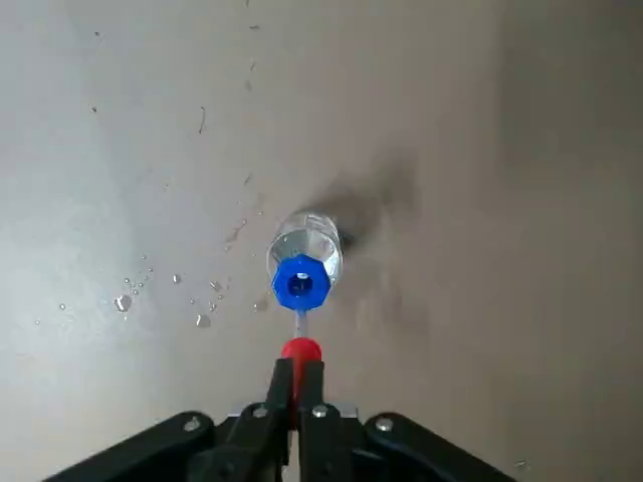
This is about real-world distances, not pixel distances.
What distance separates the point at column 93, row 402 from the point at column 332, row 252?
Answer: about 296 mm
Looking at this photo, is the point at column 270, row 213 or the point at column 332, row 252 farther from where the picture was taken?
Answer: the point at column 270, row 213
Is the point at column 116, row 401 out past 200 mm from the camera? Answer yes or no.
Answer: yes
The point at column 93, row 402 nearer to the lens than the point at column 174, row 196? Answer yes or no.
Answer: no
